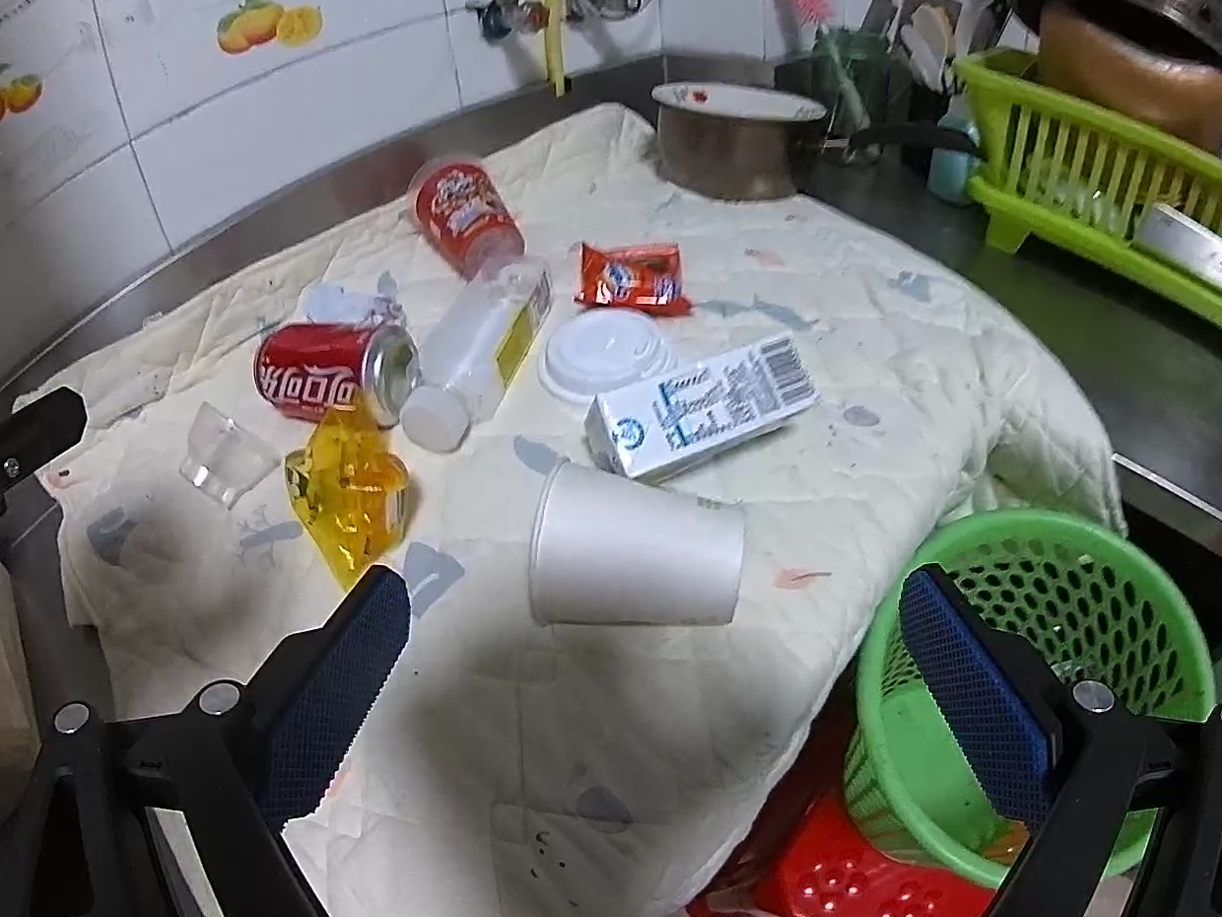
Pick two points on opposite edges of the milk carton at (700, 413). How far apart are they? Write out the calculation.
Real span ≈ 4.3 cm
Opposite edges: (685, 368), (715, 455)
Span in pixels = √((715 − 685)² + (455 − 368)²) = 92 px
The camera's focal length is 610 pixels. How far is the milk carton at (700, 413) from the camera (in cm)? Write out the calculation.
Distance from the camera = focal length × real span ÷ span in pixels = 610 × 4.3 ÷ 92 = 28.5 cm
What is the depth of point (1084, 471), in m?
0.34
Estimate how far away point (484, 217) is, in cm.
47.0
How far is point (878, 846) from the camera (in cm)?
38.3
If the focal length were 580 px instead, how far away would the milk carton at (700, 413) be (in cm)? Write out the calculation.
Distance from the camera = focal length × real span ÷ span in pixels = 580 × 4.3 ÷ 92 = 27.1 cm
